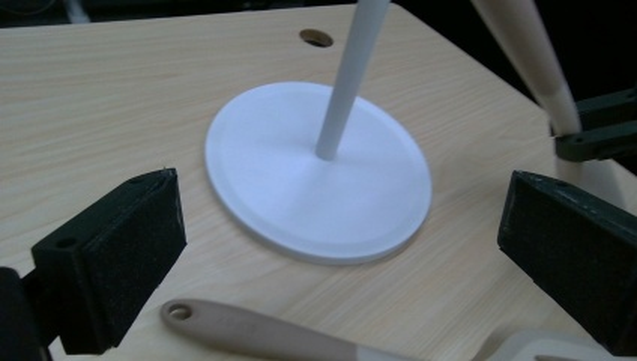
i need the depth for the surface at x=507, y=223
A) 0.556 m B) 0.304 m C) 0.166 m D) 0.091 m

D

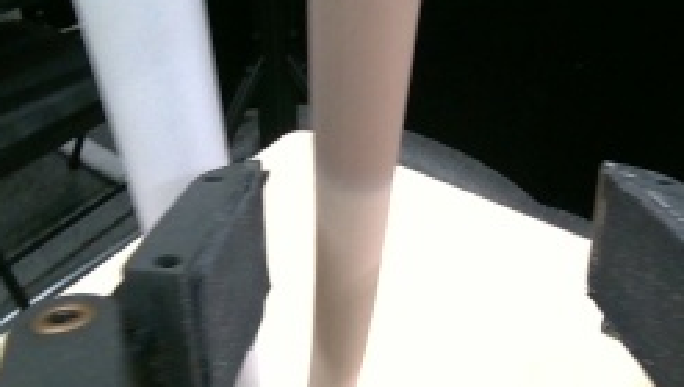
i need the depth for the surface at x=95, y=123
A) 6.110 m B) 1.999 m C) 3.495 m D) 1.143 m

D

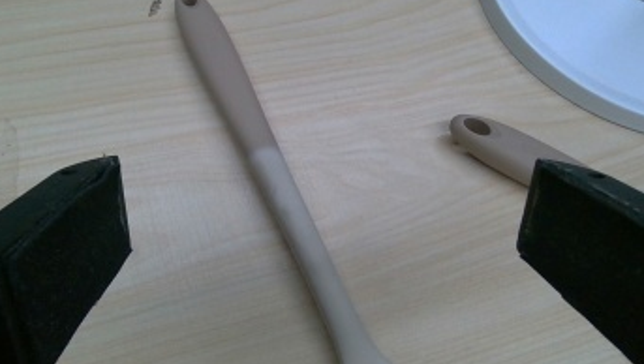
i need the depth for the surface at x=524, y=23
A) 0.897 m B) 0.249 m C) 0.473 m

B

